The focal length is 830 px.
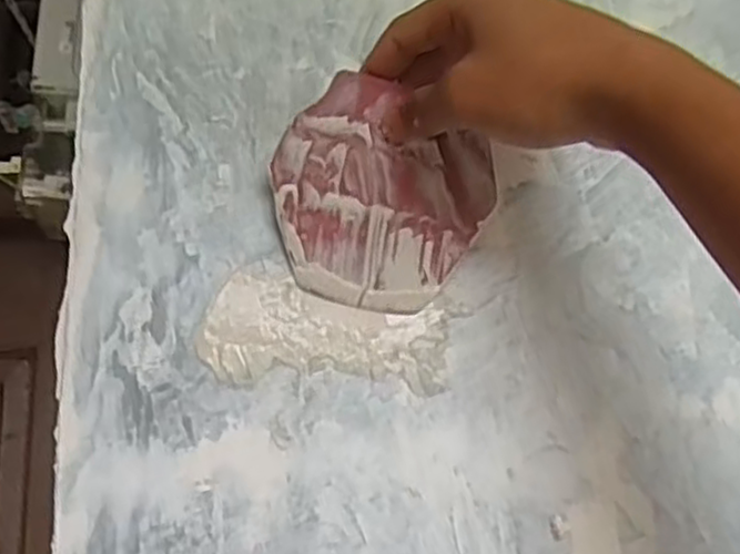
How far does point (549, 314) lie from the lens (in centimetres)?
38.8

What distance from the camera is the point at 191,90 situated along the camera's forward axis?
15.67 inches

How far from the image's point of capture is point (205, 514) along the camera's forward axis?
34.9 centimetres

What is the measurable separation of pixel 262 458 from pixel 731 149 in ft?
0.729

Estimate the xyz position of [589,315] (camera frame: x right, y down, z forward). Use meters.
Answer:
(0.104, 0.018, 0.390)

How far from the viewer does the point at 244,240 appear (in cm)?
38.1

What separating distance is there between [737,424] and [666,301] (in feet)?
0.212

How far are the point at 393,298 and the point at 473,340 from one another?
0.042 meters

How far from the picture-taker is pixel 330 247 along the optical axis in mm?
377

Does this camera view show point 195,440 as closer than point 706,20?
Yes

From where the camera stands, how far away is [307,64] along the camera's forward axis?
1.342ft

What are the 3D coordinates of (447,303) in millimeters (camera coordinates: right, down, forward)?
(36, 12, 385)

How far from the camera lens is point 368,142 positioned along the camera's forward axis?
0.376m

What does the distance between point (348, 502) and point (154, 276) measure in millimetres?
132

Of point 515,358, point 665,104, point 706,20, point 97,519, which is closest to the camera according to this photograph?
point 665,104

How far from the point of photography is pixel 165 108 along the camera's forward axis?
0.395 meters

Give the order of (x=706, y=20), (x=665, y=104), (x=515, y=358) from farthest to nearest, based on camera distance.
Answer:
(x=706, y=20) > (x=515, y=358) > (x=665, y=104)

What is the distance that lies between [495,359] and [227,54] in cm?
19.6

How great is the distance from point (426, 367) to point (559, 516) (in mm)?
87

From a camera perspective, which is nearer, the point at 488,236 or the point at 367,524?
the point at 367,524

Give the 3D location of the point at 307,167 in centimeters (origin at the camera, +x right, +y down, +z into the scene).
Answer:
(-2.8, -5.0, 37.6)

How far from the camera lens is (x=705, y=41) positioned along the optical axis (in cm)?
43.6
